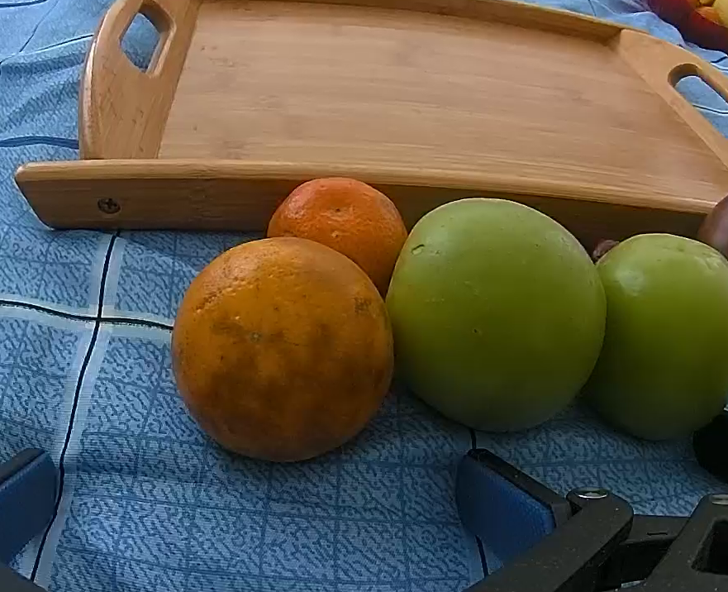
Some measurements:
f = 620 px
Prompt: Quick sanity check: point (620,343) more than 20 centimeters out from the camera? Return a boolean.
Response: False

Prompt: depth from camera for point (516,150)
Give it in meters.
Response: Around 0.268 meters

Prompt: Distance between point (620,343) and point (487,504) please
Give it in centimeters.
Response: Around 6.1 centimeters

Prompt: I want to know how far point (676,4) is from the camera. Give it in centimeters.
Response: Around 52.8 centimeters

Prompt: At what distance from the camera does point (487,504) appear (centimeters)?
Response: Around 12.8 centimeters

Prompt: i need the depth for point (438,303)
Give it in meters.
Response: Around 0.144 meters

